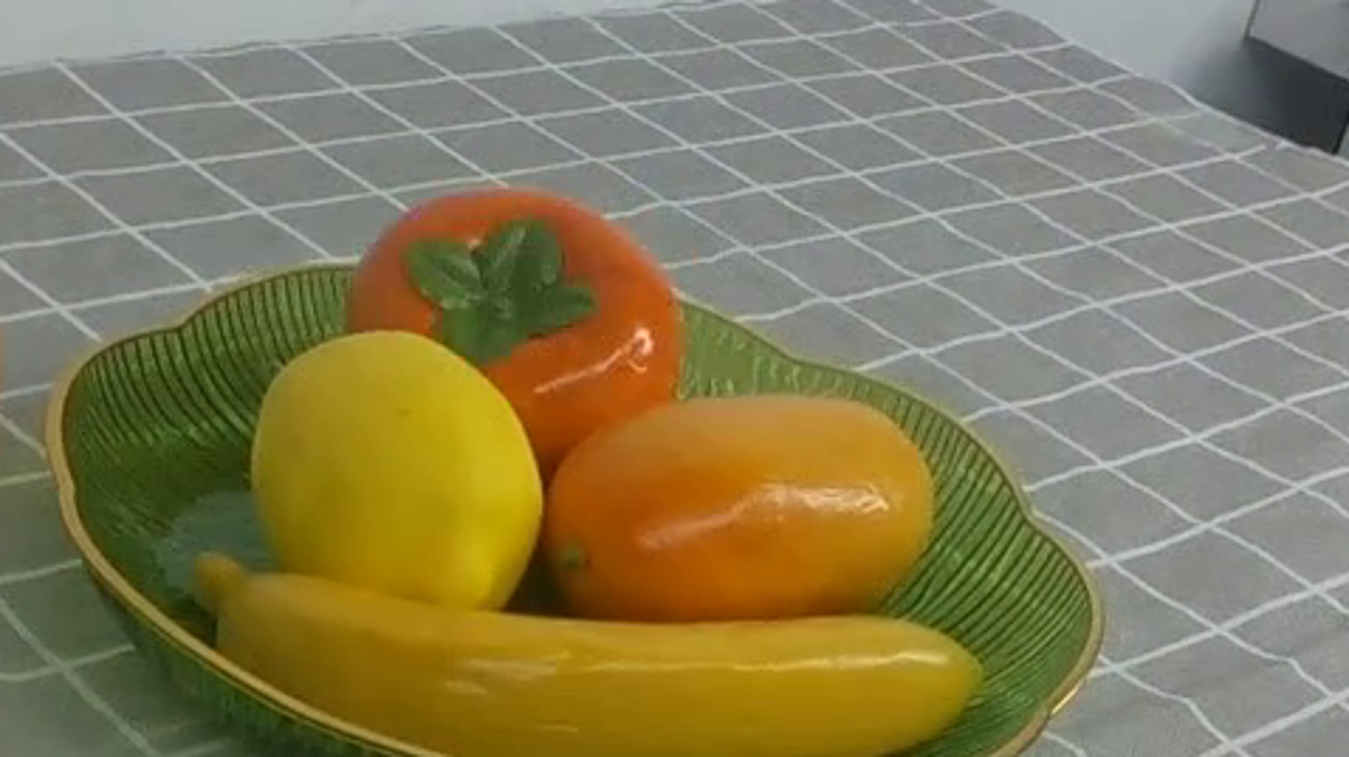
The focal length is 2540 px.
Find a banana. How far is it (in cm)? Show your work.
Location: (546, 696)
Edge pixels: (225, 654), (953, 722)
Apparent span = sqrt((953 - 225)**2 + (722 - 654)**2) = 731 px
Physical span ~ 16.6 cm
Depth = focal length * physical span / apparent span = 2540 * 16.6 / 731 = 57.7 cm
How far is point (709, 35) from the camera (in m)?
1.09
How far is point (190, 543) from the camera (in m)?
0.62
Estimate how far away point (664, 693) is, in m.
0.55
